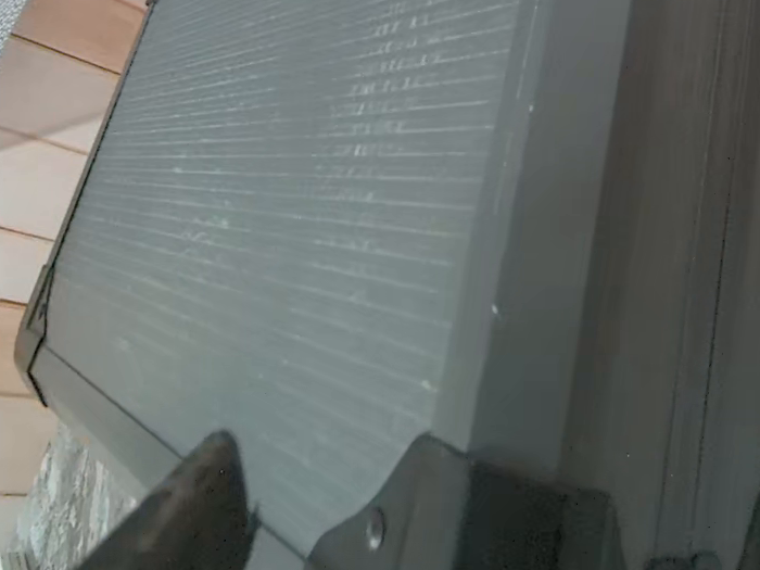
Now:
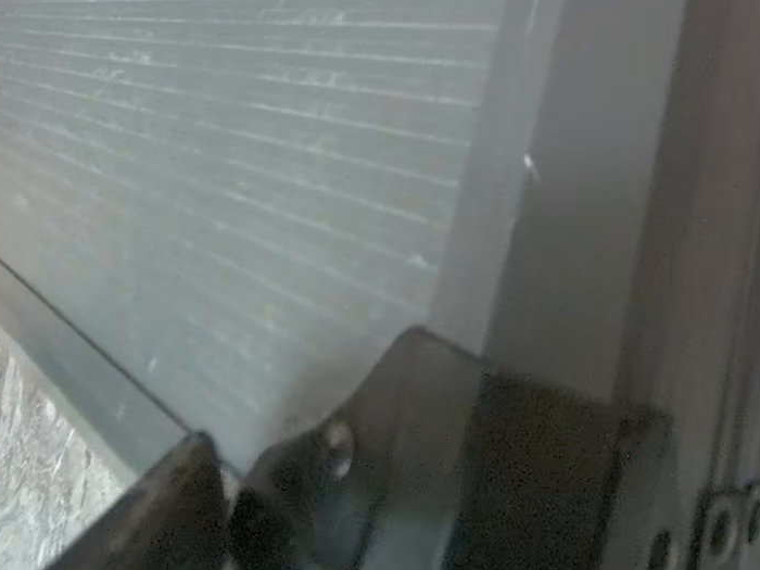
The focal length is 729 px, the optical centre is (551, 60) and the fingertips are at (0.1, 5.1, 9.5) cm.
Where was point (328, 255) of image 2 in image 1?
[362, 381]
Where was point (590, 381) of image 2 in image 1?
[542, 468]
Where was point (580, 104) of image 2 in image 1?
[529, 268]
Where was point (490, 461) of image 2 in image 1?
[473, 528]
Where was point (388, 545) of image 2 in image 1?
out of view
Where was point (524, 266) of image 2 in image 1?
[494, 385]
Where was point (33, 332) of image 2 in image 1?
[137, 455]
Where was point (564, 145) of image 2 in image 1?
[518, 297]
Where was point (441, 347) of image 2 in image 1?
[440, 448]
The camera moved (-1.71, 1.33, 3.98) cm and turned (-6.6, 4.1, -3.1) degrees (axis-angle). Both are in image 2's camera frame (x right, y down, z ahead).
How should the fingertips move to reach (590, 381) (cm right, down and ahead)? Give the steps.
In image 1: (542, 468)
Lens distortion: small
Corrected for the turn = (542, 468) rotated by (6.6, -4.1, 3.1) degrees = (473, 363)
Parallax in x = 473 − 590 = -117 px
Pixels from centre = 473 − 551 = -78 px
Depth = (focal length × move right − pixels from centre × move ahead) ÷ parallax = (729 × (-1.71) − (-78) × 3.98) ÷ (-117) = (-1246.59 − (-310.44)) ÷ (-117) = -936.15 ÷ (-117) = 8.0 cm
Right of the camera ≈ 0.4 cm
Down from the camera ≈ 3.3 cm
From the fingertips = (right, down, depth) − fingertips = (0.4, 3.3, 8.0) − (0.1, 5.1, 9.5) = (0.3, -1.8, -1.5) cm
Between the fingers? no
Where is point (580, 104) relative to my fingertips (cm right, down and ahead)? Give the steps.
In image 1: (529, 268)
Lens distortion: small
Corrected for the turn = (529, 268) rotated by (6.6, -4.1, 3.1) degrees = (469, 178)
Parallax in x = 469 − 580 = -111 px
Pixels from centre = 469 − 551 = -82 px
Depth = (focal length × move right − pixels from centre × move ahead) ÷ parallax = (729 × (-1.71) − (-82) × 3.98) ÷ (-111) = (-1246.59 − (-326.36)) ÷ (-111) = -920.23 ÷ (-111) = 8.3 cm
Right of the camera = (x − centre x) × depth ÷ focal length = (580 − 551) × 8.3 ÷ 729 = 0.3 cm
Down from the camera = (y − centre y) × depth ÷ focal length = (104 − 60) × 8.3 ÷ 729 = 0.5 cm
From the fingertips = (right, down, depth) − fingertips = (0.3, 0.5, 8.3) − (0.1, 5.1, 9.5) = (0.2, -4.6, -1.2) cm
Between the fingers? no
